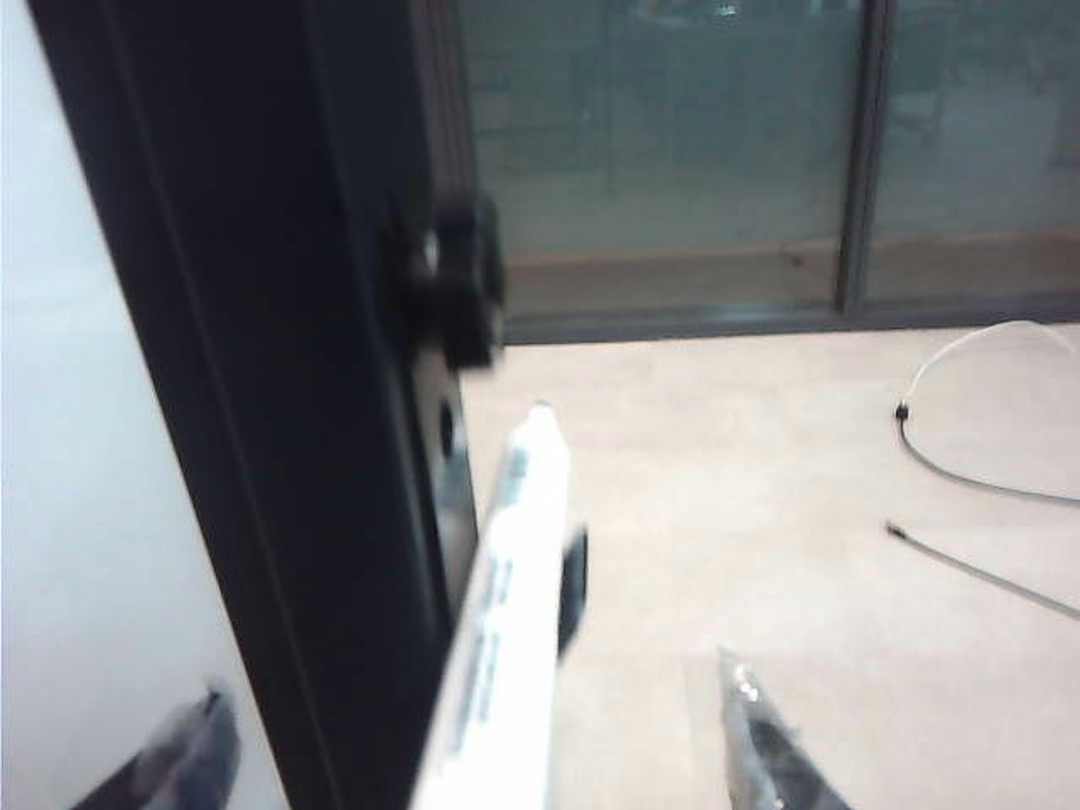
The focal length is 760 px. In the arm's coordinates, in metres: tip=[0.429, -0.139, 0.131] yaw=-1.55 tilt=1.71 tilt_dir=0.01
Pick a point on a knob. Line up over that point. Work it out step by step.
Knob: at (464, 287)
Going straight down, the gripper lands at: (478, 701)
Offset right in the picture ≈ 0.002 m
Offset up in the picture ≈ 0.013 m
Picture right, in the arm's axes = (cos(yaw), sin(yaw)) = (cos(-1.55), sin(-1.55)) = (0.021, -1.000)
Picture up, in the arm's axes = (-sin(yaw), cos(yaw)) = (1.000, 0.021)
Move = offset right * picture right + offset up * picture up = 0.002 * (0.021, -1.000) + 0.013 * (1.000, 0.021) = (0.013, -0.002) m
New position = tip + move = (0.429, -0.139) + (0.013, -0.002) = (0.442, -0.141) m
Length of the move = sqrt(0.013^2 + (-0.002)^2) = 0.013 m
Lined up to begin with (within 0.02 m)? 0.013 < 0.02, so yes
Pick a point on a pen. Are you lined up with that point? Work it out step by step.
Pen: at (508, 576)
Going straight down, the gripper lands at: (478, 701)
Offset right in the picture ≈ 0.002 m
Offset up in the picture ≈ 0.020 m
Picture right, in the arm's axes = (cos(yaw), sin(yaw)) = (cos(-1.55), sin(-1.55)) = (0.021, -1.000)
Picture up, in the arm's axes = (-sin(yaw), cos(yaw)) = (1.000, 0.021)
Move = offset right * picture right + offset up * picture up = 0.002 * (0.021, -1.000) + 0.020 * (1.000, 0.021) = (0.020, -0.002) m
New position = tip + move = (0.429, -0.139) + (0.020, -0.002) = (0.449, -0.141) m
Length of the move = sqrt(0.020^2 + (-0.002)^2) = 0.02010 m
Lined up (within 0.02 m)? 0.02010 >= 0.02, so no
